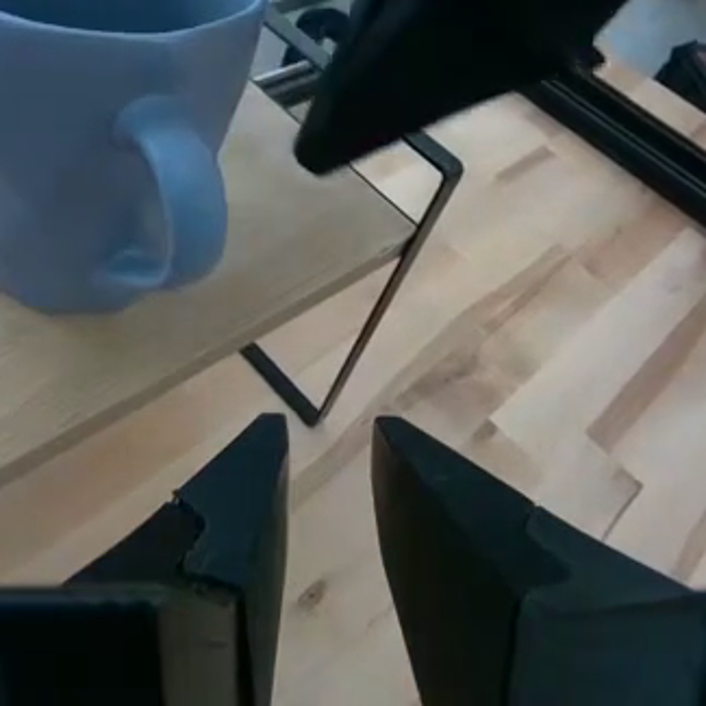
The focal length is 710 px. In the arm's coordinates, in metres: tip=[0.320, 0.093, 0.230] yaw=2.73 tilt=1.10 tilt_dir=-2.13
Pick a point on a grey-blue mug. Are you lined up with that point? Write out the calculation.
Grey-blue mug: pixel (77, 181)
Going straight down, the gripper lands at: (219, 618)
Error right in the image ≈ -0.052 m
Error up in the image ≈ 0.079 m
Image right, in the arm's axes = (cos(yaw), sin(yaw)) = (cos(2.73), sin(2.73)) = (-0.916, 0.400)
Image up, in the arm's axes = (-sin(yaw), cos(yaw)) = (-0.400, -0.916)
Move = error right * image right + error up * image up = -0.052 * (-0.916, 0.400) + 0.079 * (-0.400, -0.916) = (0.016, -0.093) m
Target = tip + move = (0.320, 0.093) + (0.016, -0.093) = (0.336, 0.000) m
Length of the move = sqrt(0.016^2 + (-0.093)^2) = 0.094 m
Lined up (within 0.02 m)? 0.094 >= 0.02, so no
